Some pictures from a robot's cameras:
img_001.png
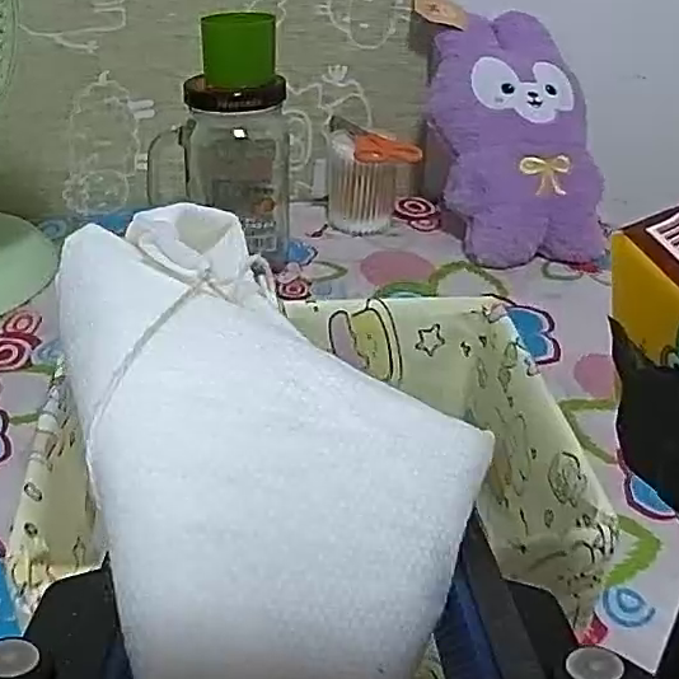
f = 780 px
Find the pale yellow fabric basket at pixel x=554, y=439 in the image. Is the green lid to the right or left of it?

left

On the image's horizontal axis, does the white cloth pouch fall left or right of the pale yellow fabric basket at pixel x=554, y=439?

left

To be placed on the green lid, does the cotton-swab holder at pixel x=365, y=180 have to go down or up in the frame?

up

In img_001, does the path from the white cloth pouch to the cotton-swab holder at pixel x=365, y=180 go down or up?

up

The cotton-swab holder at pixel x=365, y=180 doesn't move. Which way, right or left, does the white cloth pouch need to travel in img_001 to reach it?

right

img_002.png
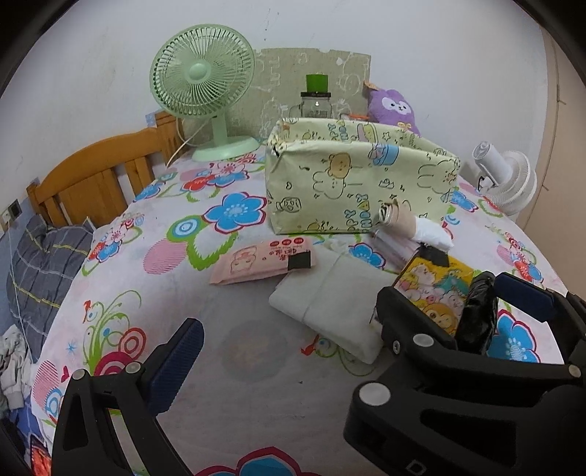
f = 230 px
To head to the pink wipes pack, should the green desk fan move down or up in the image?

down

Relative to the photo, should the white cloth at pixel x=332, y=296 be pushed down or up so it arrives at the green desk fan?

up

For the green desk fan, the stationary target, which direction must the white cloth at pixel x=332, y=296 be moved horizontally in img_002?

left

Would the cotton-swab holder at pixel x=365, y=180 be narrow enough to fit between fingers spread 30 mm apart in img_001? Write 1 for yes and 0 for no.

0

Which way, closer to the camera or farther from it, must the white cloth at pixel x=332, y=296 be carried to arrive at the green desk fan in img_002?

farther

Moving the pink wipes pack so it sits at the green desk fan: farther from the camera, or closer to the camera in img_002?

farther

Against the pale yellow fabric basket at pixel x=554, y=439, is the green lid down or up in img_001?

up

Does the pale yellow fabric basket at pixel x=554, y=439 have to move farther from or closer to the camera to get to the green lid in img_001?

farther

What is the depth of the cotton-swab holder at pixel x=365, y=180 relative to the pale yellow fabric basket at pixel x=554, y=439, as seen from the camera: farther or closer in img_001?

farther

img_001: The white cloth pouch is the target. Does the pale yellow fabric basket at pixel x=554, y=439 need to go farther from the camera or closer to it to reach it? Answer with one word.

closer

